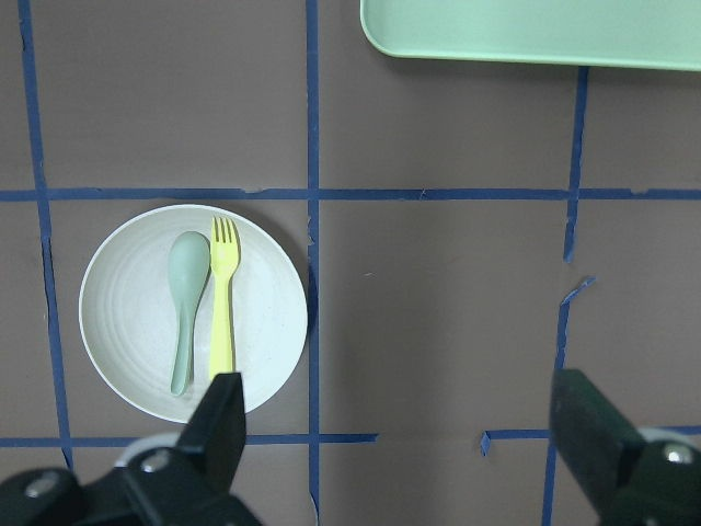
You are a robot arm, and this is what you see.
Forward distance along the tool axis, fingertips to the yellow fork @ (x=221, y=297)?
About 0.29 metres.
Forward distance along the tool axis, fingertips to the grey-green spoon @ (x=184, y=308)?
About 0.29 metres.
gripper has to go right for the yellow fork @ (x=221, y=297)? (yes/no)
no
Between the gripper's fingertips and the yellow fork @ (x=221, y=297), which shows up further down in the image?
The gripper's fingertips.
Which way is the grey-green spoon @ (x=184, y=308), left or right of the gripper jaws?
Left!
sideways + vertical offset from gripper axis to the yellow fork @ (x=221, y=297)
0.14 metres to the left / 0.05 metres down.
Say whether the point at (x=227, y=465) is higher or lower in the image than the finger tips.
Lower.
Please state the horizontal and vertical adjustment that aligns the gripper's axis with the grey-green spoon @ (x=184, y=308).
0.17 metres to the left / 0.06 metres down.
